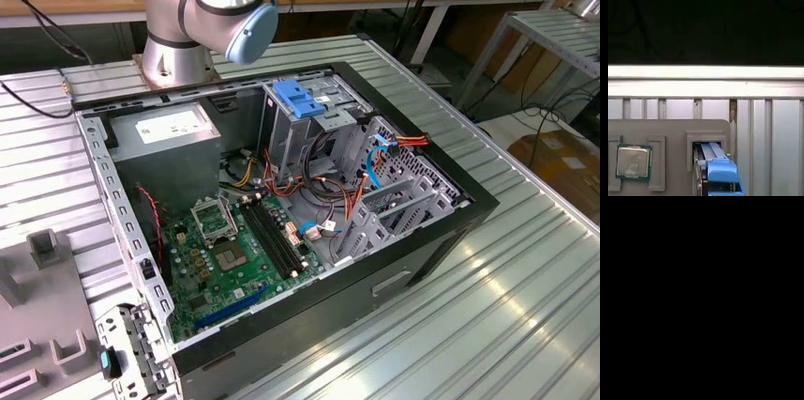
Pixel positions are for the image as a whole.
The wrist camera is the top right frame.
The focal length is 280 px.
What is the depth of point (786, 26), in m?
1.140
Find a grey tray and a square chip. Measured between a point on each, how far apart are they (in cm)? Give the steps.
Grey tray: at (672, 131), depth ≈ 30.2 cm
Square chip: at (633, 162), depth ≈ 29.0 cm
Offset across the image ≈ 5.0 cm
Depth offset = 30.2 − 29.0 = 1.2 cm
Total distance = √(offset across the image² + depth offset²) = √(5.0² + 1.2²) = 5.1 cm
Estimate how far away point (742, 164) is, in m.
0.313
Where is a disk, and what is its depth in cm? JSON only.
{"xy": [718, 176], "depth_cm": 16.3}
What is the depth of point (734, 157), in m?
0.315
